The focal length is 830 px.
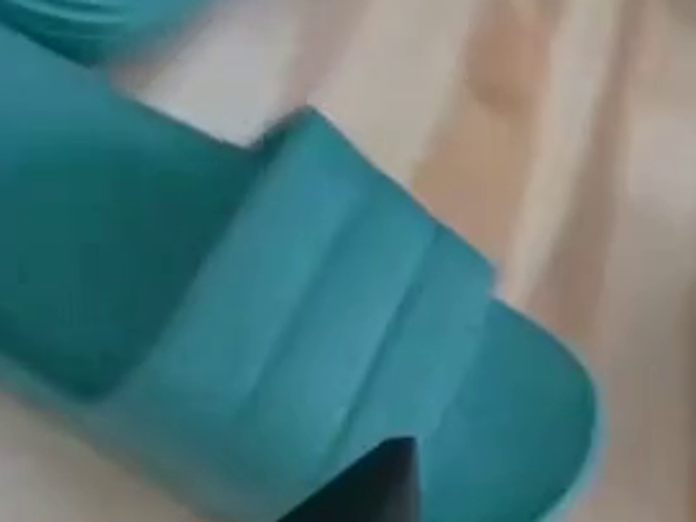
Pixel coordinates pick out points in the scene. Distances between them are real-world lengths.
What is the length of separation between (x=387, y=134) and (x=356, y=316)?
12.7 cm

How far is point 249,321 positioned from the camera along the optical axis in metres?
0.20

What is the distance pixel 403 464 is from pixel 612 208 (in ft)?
0.93

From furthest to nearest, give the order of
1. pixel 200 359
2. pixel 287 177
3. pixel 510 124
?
pixel 510 124, pixel 287 177, pixel 200 359

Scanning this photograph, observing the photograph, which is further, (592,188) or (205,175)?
(592,188)

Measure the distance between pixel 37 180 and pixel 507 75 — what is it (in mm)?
209

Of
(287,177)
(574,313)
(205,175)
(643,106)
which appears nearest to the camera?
(287,177)

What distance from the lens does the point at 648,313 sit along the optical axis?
33.1 centimetres

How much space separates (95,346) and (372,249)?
0.235 ft

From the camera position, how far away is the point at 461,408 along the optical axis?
25.3 cm

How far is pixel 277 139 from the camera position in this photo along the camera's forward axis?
23.1 cm

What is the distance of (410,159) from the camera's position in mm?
323

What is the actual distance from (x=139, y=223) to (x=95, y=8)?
6.9cm

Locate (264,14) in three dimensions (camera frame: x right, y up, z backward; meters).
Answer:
(-0.029, 0.092, -0.330)

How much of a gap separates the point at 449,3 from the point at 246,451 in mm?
247

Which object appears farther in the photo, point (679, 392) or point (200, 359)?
point (679, 392)

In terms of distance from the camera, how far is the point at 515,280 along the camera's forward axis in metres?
0.31

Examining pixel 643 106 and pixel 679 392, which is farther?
pixel 643 106

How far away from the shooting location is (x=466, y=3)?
1.247ft

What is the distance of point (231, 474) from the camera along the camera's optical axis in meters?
0.20

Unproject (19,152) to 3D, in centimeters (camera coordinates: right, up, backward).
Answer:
(-8.3, 2.7, -23.7)

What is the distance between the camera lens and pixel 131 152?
246 mm

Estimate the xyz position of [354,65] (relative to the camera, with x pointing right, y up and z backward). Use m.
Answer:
(0.004, 0.075, -0.335)
